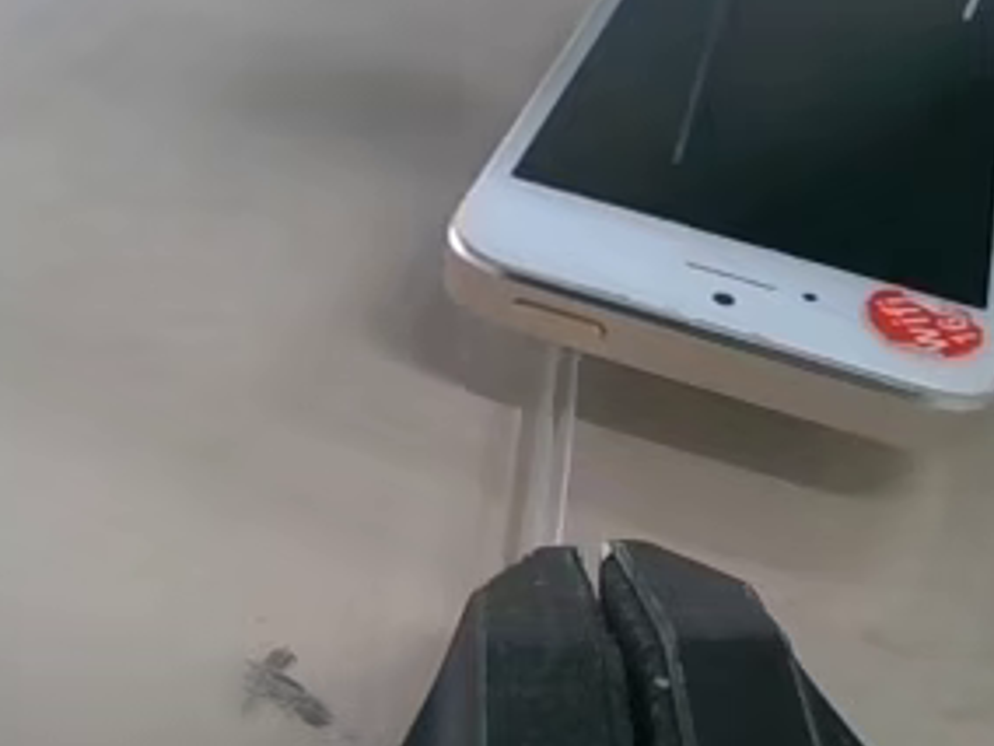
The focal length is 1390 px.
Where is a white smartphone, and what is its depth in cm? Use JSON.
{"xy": [757, 187], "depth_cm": 14.8}
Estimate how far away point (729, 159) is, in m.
0.153
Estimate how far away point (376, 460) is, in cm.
12.9
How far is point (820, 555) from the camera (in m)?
0.125
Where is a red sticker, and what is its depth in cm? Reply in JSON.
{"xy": [922, 327], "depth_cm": 13.0}
